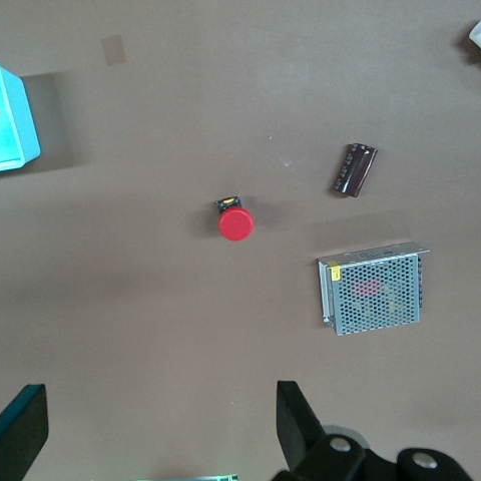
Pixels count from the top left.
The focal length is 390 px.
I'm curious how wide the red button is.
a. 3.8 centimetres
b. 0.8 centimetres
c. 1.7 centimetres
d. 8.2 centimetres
a
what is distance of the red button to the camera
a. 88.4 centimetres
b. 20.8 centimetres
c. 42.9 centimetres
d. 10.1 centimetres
c
